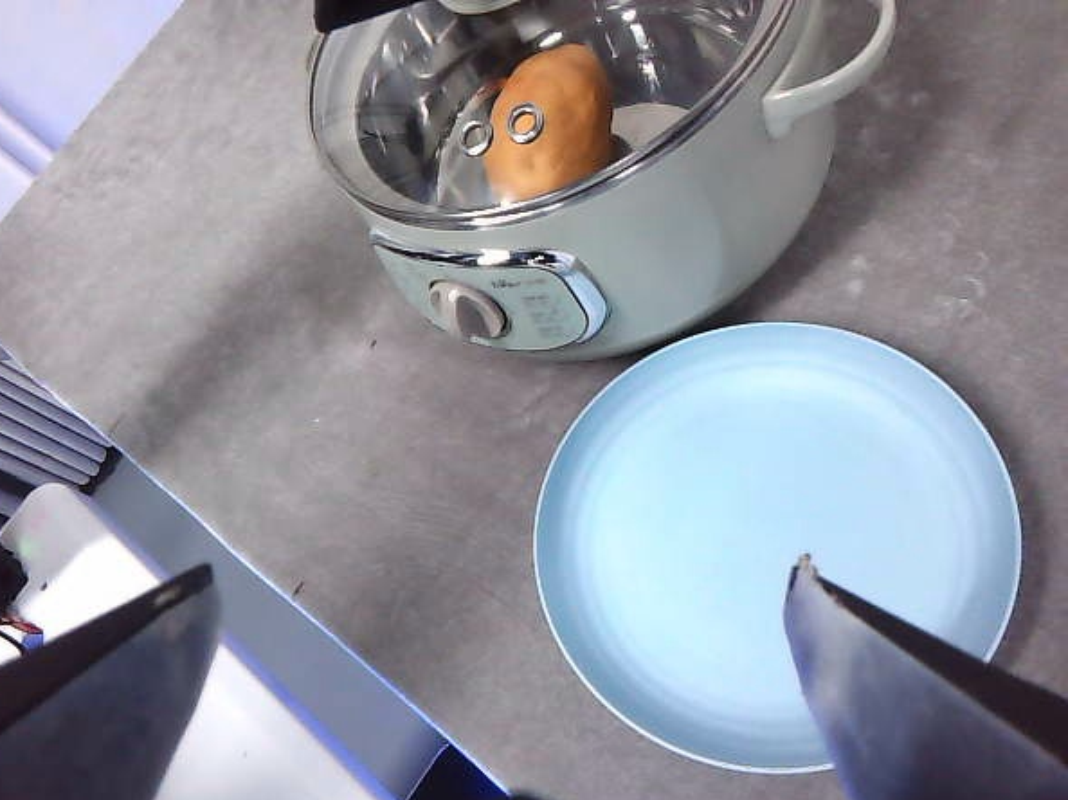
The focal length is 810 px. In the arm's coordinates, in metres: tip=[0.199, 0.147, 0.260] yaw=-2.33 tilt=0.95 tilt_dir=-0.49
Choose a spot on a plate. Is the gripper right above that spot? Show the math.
Plate: at (753, 445)
Going straight down, the gripper lands at: (710, 780)
Error right in the picture ~ 0.040 m
Error up in the picture ~ 0.145 m
Picture right, in the arm's axes = (cos(yaw), sin(yaw)) = (cos(-2.33), sin(-2.33)) = (-0.688, -0.725)
Picture up, in the arm's axes = (-sin(yaw), cos(yaw)) = (0.725, -0.688)
Move = error right * picture right + error up * picture up = 0.040 * (-0.688, -0.725) + 0.145 * (0.725, -0.688) = (0.078, -0.129) m
Goal = tip + move = (0.199, 0.147) + (0.078, -0.129) = (0.277, 0.018) m
Length of the move = sqrt(0.078**2 + (-0.129)**2) = 0.151 m
Lined up (within 0.02 m)? 0.151 >= 0.02, so no
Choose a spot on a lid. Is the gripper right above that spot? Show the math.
Lid: at (452, 118)
Going straight down, the gripper lands at: (710, 780)
Error right in the picture ~ -0.095 m
Error up in the picture ~ 0.352 m
Picture right, in the arm's axes = (cos(yaw), sin(yaw)) = (cos(-2.33), sin(-2.33)) = (-0.688, -0.725)
Picture up, in the arm's axes = (-sin(yaw), cos(yaw)) = (0.725, -0.688)
Move = error right * picture right + error up * picture up = -0.095 * (-0.688, -0.725) + 0.352 * (0.725, -0.688) = (0.321, -0.173) m
Goal = tip + move = (0.199, 0.147) + (0.321, -0.173) = (0.520, -0.026) m
Length of the move = sqrt(0.321**2 + (-0.173)**2) = 0.365 m
Lined up (within 0.02 m)? 0.365 >= 0.02, so no
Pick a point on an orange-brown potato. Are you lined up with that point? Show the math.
Orange-brown potato: at (561, 80)
Going straight down, the gripper lands at: (710, 780)
Error right in the picture ~ -0.019 m
Error up in the picture ~ 0.302 m
Picture right, in the arm's axes = (cos(yaw), sin(yaw)) = (cos(-2.33), sin(-2.33)) = (-0.688, -0.725)
Picture up, in the arm's axes = (-sin(yaw), cos(yaw)) = (0.725, -0.688)
Move = error right * picture right + error up * picture up = -0.019 * (-0.688, -0.725) + 0.302 * (0.725, -0.688) = (0.232, -0.194) m
Goal = tip + move = (0.199, 0.147) + (0.232, -0.194) = (0.431, -0.047) m
Length of the move = sqrt(0.232**2 + (-0.194)**2) = 0.302 m
Lined up (within 0.02 m)? 0.302 >= 0.02, so no
